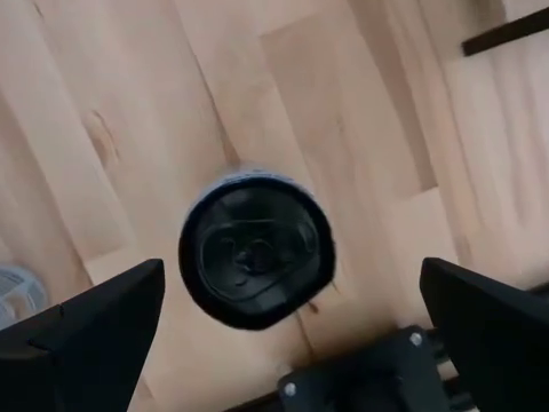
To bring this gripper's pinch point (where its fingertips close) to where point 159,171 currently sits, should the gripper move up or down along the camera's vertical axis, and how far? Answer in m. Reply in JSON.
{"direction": "up", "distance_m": 0.045}

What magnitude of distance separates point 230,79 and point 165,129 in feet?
0.195

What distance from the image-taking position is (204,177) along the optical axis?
10.87 inches

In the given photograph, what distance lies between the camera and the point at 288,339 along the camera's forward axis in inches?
12.11

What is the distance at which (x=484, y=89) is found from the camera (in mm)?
288

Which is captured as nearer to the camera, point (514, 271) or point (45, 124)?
point (45, 124)

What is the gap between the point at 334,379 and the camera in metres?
0.290

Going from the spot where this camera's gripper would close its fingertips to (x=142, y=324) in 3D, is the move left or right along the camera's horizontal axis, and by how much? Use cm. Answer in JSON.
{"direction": "left", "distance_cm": 3.9}

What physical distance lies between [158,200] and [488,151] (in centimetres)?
26.0

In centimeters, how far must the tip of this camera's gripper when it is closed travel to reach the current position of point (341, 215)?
19.0

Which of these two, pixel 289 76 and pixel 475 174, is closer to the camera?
pixel 289 76

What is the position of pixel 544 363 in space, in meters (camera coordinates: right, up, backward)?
(0.048, -0.028, -0.068)

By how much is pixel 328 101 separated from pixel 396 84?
53mm

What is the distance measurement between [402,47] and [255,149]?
13.1cm

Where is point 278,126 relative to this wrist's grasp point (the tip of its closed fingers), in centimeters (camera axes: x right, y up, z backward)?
(-0.4, 7.8, -16.6)

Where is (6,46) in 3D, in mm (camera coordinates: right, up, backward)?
(-183, 109, -246)

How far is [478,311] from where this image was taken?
84 mm

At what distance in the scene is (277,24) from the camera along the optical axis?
0.862 feet

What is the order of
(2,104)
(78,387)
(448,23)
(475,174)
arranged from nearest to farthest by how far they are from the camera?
(78,387)
(2,104)
(448,23)
(475,174)

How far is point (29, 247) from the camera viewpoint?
27.1 centimetres

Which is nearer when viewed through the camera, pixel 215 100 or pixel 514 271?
pixel 215 100

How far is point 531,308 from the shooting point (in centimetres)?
7.3

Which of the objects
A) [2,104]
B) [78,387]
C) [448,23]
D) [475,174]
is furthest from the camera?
[475,174]

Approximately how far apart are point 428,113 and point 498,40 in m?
0.062

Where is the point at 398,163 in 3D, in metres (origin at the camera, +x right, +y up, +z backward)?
(0.096, 0.033, -0.291)

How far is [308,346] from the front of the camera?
31.1 cm

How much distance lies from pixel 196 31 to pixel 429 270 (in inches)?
9.02
